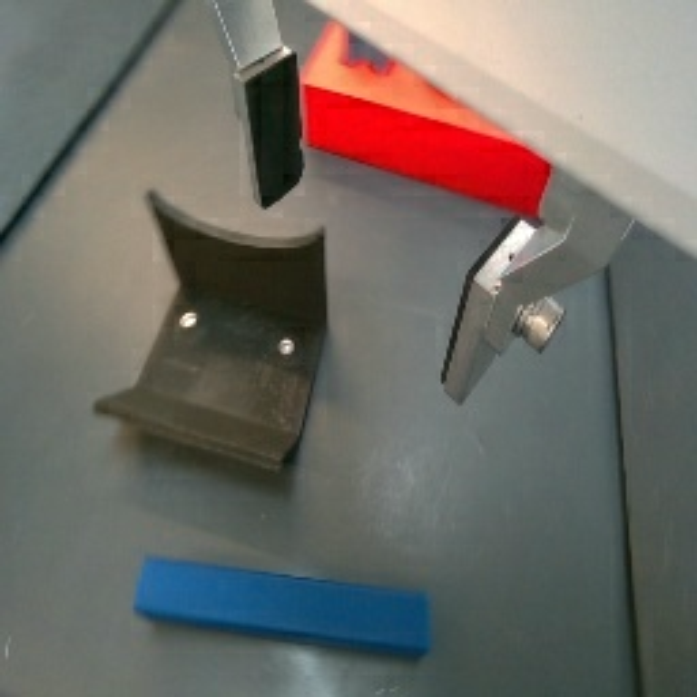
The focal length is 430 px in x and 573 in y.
Question: Is the spot at (208, 341) out past 70 centimeters from the camera? Yes or no?
Answer: No.

Question: The spot at (349, 393) from the spot at (529, 415), distance? Answer in a sentence.
Answer: Measured in 3D, the distance from the spot at (349, 393) to the spot at (529, 415) is 12.4 centimeters.

Question: Is the spot at (368, 69) in excess of 20 centimeters from the lens? Yes or no?
Answer: Yes.

Question: Determine the distance from the spot at (603, 551) to the spot at (208, 341). Answer in a sentence.
Answer: From the spot at (603, 551) to the spot at (208, 341) it is 27.8 centimeters.

Question: the spot at (603, 551) further than 60 centimeters from cam
Yes or no?
Answer: No.

Question: What's the 3D distance the spot at (142, 349) to the spot at (142, 107)? Answer in a sentence.
Answer: The 3D distance between the spot at (142, 349) and the spot at (142, 107) comes to 23.4 centimeters.

Question: What is the depth value of the spot at (142, 107)? Answer in a sentence.
Answer: The camera is separated from the spot at (142, 107) by 44.0 centimeters.

